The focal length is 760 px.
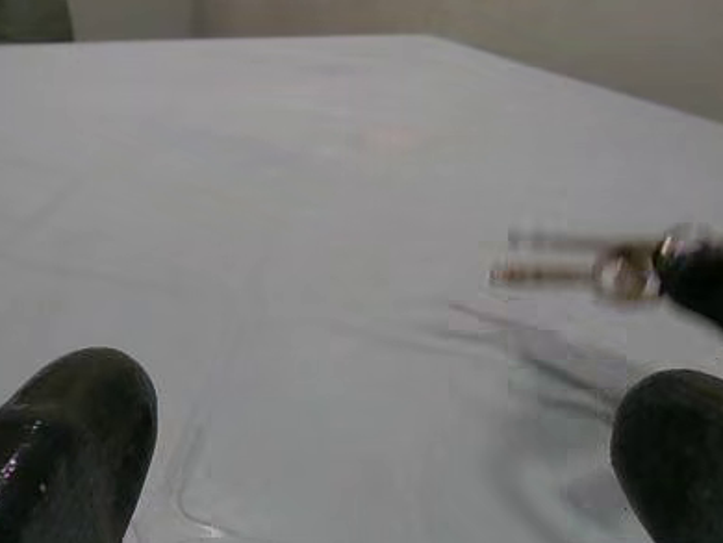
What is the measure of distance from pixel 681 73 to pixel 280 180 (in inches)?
26.52

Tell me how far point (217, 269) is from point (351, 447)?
126 millimetres

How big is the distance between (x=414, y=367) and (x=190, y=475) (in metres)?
0.09

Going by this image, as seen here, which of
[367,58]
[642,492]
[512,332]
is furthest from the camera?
[367,58]

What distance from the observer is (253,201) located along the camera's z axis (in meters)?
0.39

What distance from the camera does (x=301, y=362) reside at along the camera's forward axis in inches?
9.99

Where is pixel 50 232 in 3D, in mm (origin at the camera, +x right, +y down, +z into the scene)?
(-138, -17, 334)

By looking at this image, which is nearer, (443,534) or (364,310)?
(443,534)

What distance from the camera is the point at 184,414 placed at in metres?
0.22

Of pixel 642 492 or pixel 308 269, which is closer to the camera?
pixel 642 492

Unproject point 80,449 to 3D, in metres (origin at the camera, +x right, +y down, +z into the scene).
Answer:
(-0.029, 0.018, 0.075)

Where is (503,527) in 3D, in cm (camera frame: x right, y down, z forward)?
(3.7, 6.6, 19.1)

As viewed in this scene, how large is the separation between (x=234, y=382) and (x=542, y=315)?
0.13 m

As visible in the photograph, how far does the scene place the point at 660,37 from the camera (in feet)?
3.04

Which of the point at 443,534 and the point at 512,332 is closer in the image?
the point at 443,534

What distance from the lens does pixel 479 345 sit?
277mm

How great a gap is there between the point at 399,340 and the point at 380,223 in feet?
0.39

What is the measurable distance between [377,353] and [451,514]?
80 mm

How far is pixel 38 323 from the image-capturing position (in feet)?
0.85

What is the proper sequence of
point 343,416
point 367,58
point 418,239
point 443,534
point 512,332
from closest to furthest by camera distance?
point 443,534 → point 343,416 → point 512,332 → point 418,239 → point 367,58

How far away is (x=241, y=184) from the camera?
1.362ft

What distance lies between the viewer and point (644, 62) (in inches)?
36.88

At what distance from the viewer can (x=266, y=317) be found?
280 millimetres
